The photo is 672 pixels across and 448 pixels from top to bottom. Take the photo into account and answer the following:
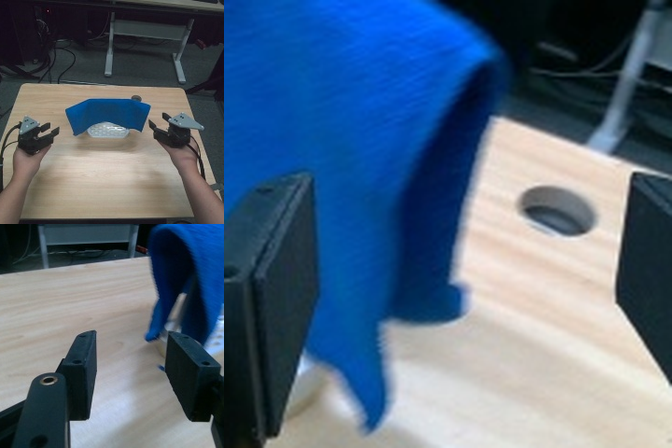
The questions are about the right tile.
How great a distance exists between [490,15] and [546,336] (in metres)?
1.693

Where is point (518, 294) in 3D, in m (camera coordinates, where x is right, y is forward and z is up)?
(0.038, 0.333, -0.037)

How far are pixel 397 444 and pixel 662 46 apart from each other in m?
1.479

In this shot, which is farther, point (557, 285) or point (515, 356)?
point (557, 285)

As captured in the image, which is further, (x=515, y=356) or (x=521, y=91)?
(x=521, y=91)

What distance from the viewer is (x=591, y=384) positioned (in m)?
0.296

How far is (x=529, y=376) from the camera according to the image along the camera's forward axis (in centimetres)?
29.4

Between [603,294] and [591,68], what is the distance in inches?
66.86

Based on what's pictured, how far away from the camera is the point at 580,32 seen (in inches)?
77.84

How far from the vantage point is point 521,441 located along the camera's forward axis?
0.878 ft

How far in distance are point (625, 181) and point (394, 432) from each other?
0.252m

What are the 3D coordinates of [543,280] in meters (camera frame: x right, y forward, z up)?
(0.053, 0.345, -0.031)

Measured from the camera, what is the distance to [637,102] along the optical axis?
190.1 cm

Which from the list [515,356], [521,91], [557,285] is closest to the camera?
[515,356]

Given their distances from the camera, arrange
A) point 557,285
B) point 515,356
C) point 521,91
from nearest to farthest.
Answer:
point 515,356 → point 557,285 → point 521,91

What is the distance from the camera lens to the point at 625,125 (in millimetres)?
1772

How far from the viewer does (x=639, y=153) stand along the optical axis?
5.548 ft

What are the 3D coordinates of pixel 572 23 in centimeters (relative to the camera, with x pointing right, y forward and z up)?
(40.3, 198.5, 65.3)

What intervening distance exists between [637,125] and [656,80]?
263 mm

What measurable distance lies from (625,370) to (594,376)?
0.017 m

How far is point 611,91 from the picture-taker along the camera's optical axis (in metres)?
1.943

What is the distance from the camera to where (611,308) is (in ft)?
1.099
